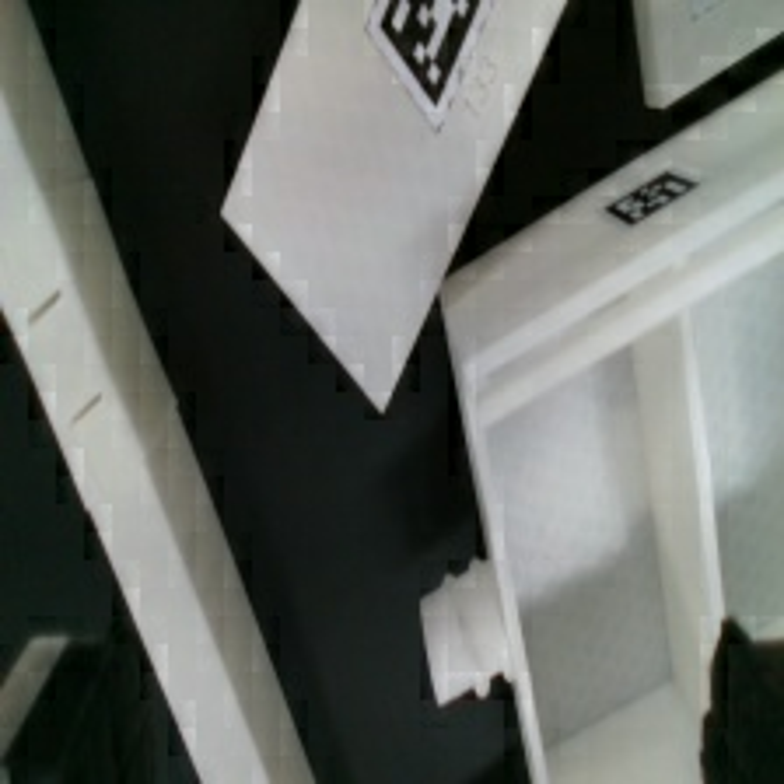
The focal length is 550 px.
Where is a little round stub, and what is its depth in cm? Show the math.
Pixel: (467, 642)
Edges: (426, 639), (502, 625)
Apparent size = sqrt((502 - 426)^2 + (639 - 625)^2) = 77 px
True size: about 2.4 cm
Distance from the camera = focal length * true size / apparent size = 550 * 2.4 / 77 = 17.1 cm
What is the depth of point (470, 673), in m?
0.179
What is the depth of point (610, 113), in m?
0.188
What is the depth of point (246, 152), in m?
0.156
